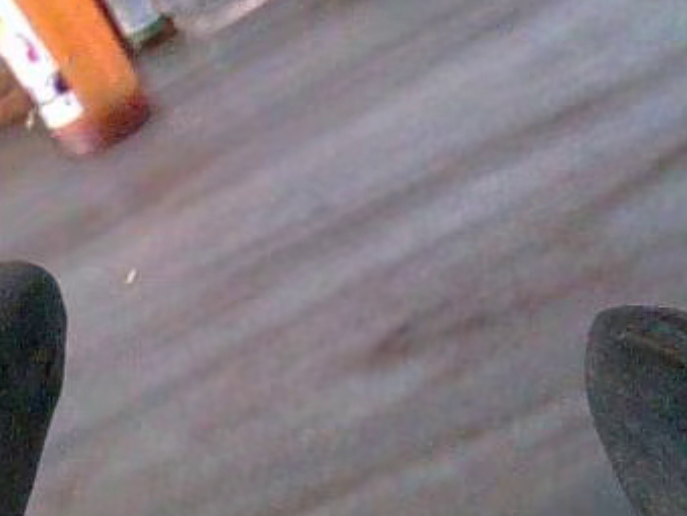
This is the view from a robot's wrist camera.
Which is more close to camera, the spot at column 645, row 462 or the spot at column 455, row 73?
the spot at column 645, row 462
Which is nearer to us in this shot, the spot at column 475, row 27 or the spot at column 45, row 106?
the spot at column 475, row 27
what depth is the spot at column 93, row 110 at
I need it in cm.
38.8 cm
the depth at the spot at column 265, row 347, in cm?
20.9 cm
